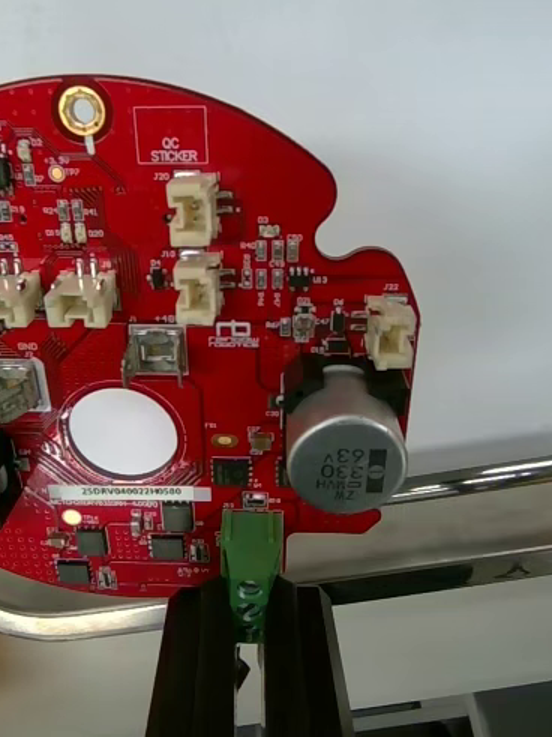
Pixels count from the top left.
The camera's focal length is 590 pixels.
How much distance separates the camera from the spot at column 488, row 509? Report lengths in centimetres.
Somewhere near 20.0 cm.
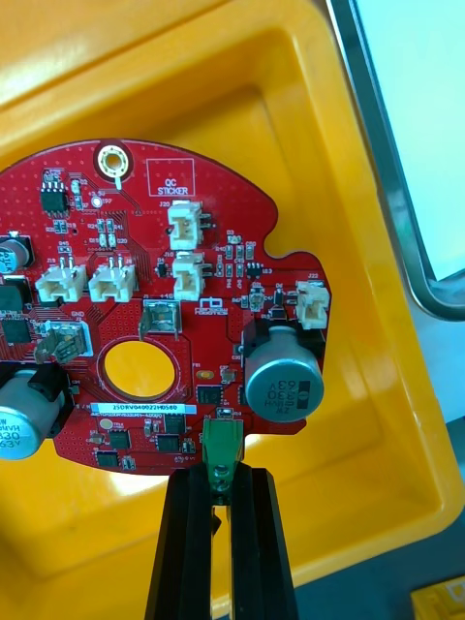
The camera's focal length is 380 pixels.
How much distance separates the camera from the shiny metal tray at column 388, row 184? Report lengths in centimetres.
Somewhere near 21.4 cm.
